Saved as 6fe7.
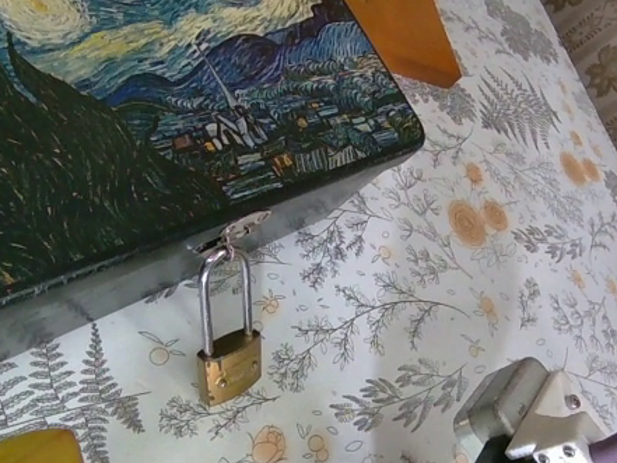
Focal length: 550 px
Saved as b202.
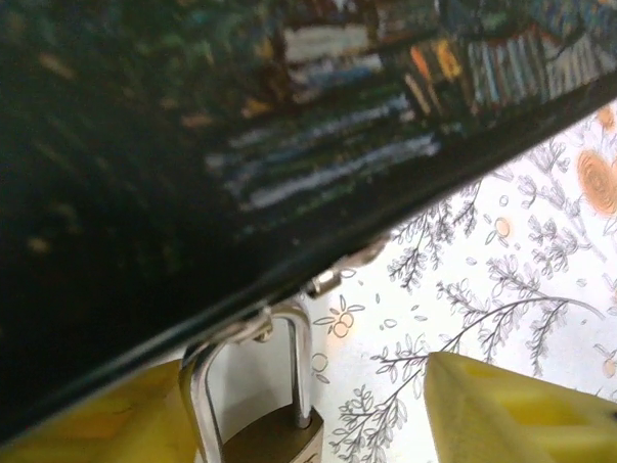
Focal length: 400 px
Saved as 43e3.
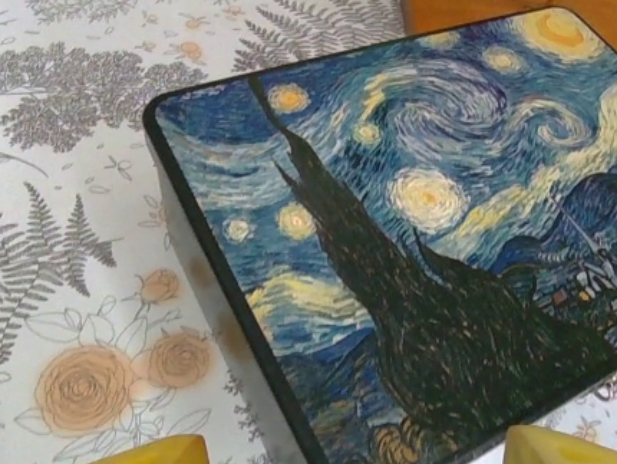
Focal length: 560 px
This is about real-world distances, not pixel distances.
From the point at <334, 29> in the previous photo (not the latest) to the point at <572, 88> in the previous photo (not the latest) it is 0.043 meters.
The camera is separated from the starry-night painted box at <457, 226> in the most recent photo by 0.212 meters.
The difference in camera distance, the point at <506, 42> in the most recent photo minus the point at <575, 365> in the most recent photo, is 0.096 meters.
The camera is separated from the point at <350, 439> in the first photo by 0.275 meters.
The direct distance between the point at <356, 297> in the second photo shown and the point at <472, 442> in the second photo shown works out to 0.068 meters.
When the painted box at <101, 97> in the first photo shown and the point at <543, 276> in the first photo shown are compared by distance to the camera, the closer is the painted box at <101, 97> in the first photo shown.
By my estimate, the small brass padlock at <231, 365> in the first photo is 0.235 meters from the camera.
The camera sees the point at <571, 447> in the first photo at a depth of 0.152 meters.
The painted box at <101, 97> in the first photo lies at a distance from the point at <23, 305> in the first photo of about 0.072 meters.
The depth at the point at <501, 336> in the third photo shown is 0.188 meters.
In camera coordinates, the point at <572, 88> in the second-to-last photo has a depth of 0.061 meters.
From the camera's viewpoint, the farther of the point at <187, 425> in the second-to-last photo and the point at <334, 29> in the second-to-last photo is the point at <187, 425> in the second-to-last photo.
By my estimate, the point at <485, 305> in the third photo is 0.195 meters from the camera.
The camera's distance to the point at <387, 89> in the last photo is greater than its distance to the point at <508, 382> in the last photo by 0.071 meters.
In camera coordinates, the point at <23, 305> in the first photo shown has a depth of 0.149 meters.
